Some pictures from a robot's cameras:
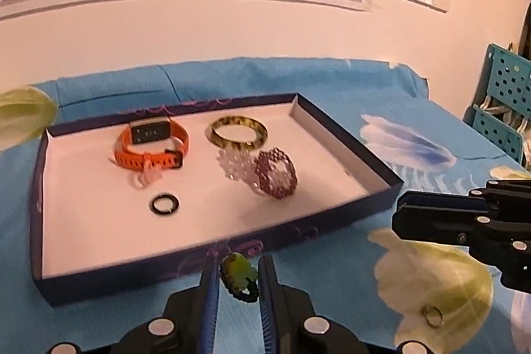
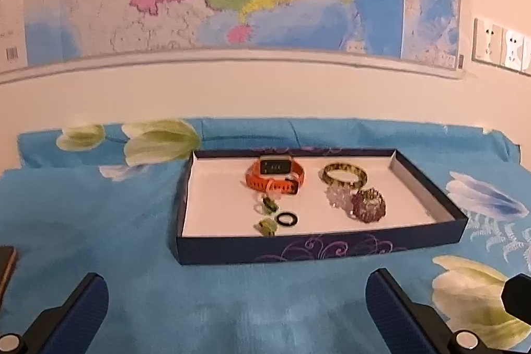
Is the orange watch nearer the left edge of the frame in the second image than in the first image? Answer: no
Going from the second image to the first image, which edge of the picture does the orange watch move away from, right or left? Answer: right
